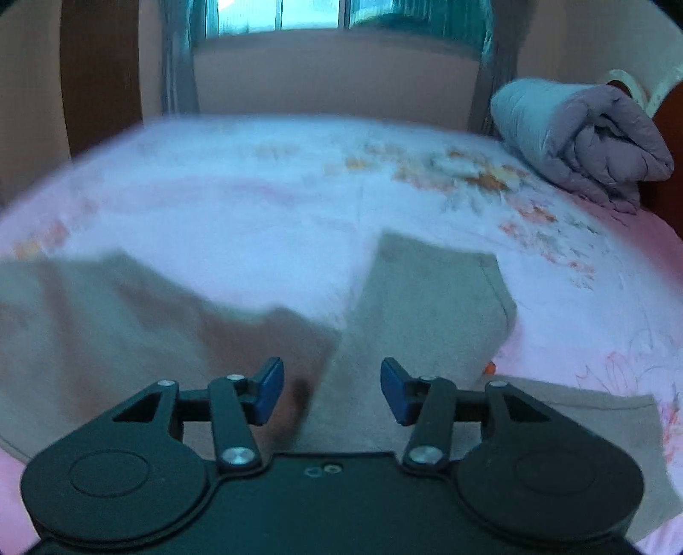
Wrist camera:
Q: the spot at 225,246 further than 24 cm from cam
Answer yes or no.
A: Yes
Q: Which one is closer to the lens, the spot at 199,119 or the spot at 438,105, in this image? Tell me briefly.
A: The spot at 199,119 is closer to the camera.
Q: Is it the case that the spot at 433,38 lies farther from the camera than the spot at 159,347? Answer yes or no.
A: Yes
Q: Report the depth value at the spot at 244,170. Tell me briefly.
A: The spot at 244,170 sits about 56.5 cm away.
Q: I'd like the distance from the camera to the spot at 77,368. Tell me briefly.
A: 19.8 cm.
Q: How far is the spot at 159,347 away from the spot at 225,246? Tell me briefly.
A: Around 16.2 cm, point to point.
Q: How far apart, point to point, are the spot at 438,105 and the spot at 77,368? Tell me briefly.
A: Around 176.3 cm.
Q: What distance separates the spot at 433,38 from the spot at 244,170? Tell me briefly.
A: Close to 140.3 cm.
